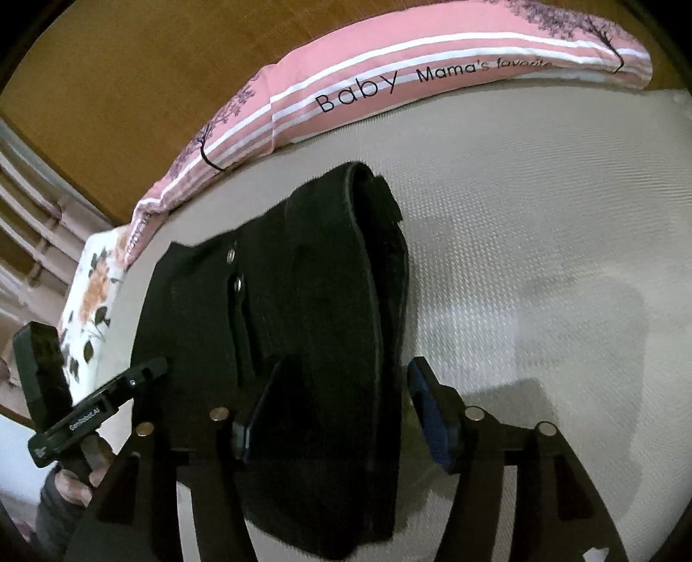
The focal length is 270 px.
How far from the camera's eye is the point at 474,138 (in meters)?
0.18

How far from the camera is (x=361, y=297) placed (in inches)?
3.84

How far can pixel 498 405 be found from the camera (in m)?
0.10

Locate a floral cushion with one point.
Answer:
(90,294)

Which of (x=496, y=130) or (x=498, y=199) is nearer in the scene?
(x=498, y=199)

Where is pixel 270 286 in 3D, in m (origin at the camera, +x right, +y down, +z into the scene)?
(-0.038, -0.004, 0.132)

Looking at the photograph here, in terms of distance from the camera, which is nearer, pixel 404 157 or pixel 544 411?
pixel 544 411

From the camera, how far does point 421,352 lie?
0.439ft

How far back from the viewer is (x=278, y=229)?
0.434ft

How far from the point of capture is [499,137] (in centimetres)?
16.7

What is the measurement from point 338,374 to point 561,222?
156 mm

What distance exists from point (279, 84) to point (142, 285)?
1.334ft

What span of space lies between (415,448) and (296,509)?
65mm

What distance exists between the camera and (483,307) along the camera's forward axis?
12.8 centimetres

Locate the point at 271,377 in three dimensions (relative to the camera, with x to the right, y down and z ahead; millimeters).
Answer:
(-30, 33, 101)

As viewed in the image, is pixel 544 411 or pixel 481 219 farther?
pixel 481 219

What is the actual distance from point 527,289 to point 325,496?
142mm

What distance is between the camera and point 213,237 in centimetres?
19.1
